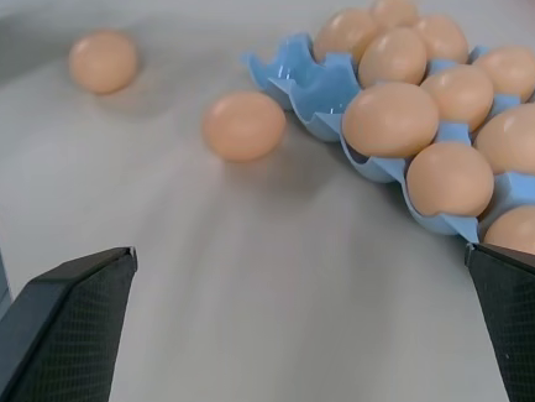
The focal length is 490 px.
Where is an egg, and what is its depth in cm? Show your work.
Position in the image: (450, 179)
Opposite edges: (405, 179), (493, 179)
Size in the image = 493 − 405 = 88 px
Real size ≈ 4.2 cm
Distance = focal length × real size ÷ size in the image = 490 × 4.2 ÷ 88 = 23.4 cm
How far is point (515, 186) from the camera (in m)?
0.242
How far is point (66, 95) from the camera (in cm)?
34.4
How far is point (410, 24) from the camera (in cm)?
35.4
